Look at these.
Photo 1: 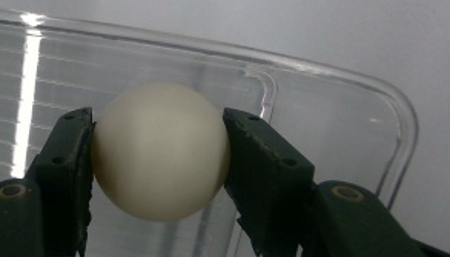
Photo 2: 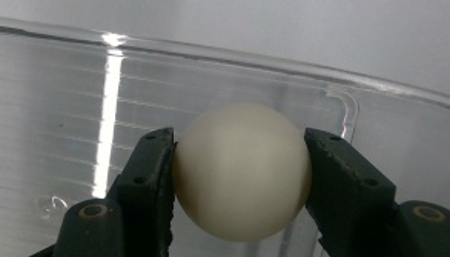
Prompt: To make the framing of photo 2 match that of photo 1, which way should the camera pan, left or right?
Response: right

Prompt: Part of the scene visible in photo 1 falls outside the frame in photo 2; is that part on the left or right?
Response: right

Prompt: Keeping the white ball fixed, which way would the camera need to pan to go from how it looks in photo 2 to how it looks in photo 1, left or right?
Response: right

